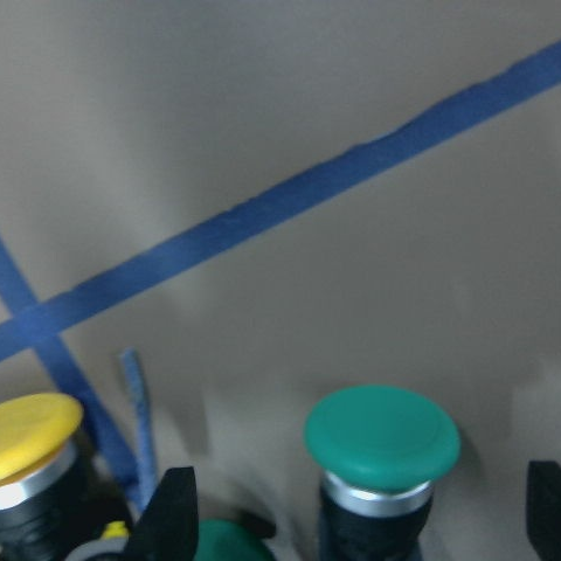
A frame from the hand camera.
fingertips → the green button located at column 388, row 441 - 3 cm
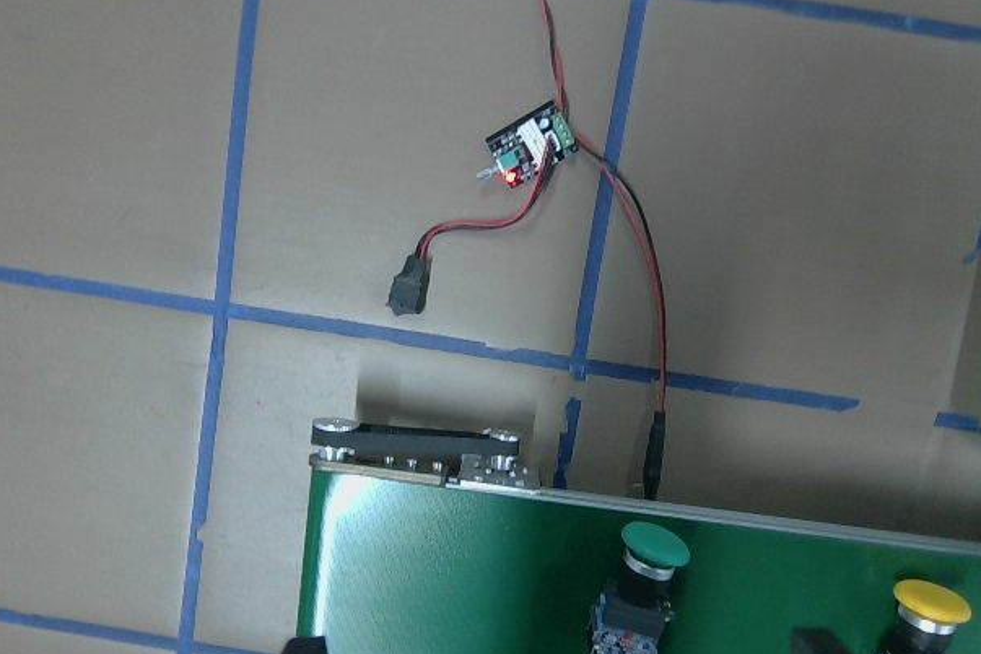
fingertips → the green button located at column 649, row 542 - 27 cm
